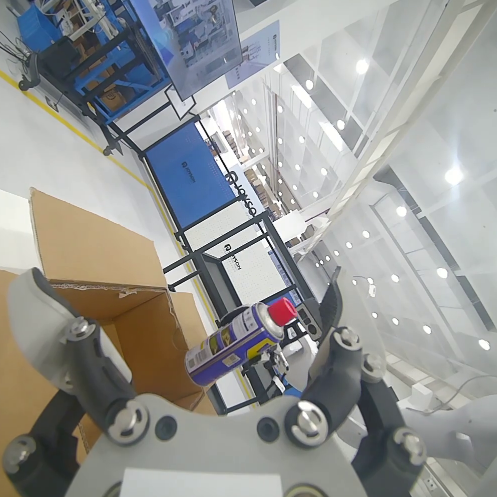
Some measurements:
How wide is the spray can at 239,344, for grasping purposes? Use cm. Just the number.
5.8

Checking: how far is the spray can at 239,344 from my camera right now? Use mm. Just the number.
341

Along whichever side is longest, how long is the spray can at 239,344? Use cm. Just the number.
19.3

